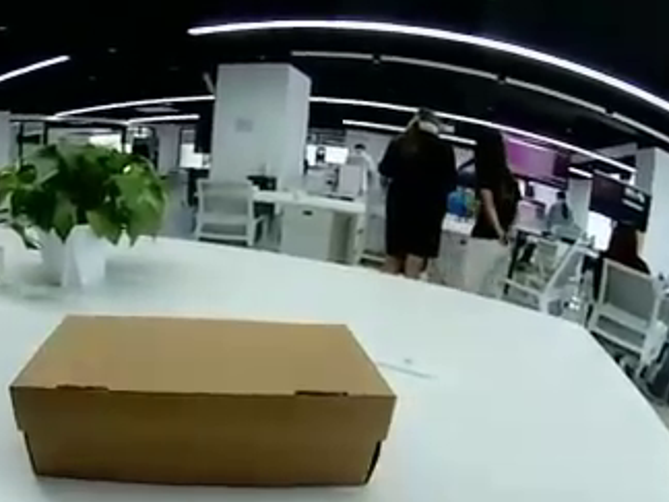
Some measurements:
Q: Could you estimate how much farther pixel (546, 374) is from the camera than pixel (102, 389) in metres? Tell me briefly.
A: Something like 0.40 m.
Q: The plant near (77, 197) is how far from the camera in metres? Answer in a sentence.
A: I'd estimate 0.71 m.
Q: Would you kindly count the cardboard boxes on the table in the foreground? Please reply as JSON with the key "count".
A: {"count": 1}
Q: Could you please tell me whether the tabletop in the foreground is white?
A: Yes, it is
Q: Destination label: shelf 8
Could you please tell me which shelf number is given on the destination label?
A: Shelf 8
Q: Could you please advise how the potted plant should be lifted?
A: By its pot, kept upright
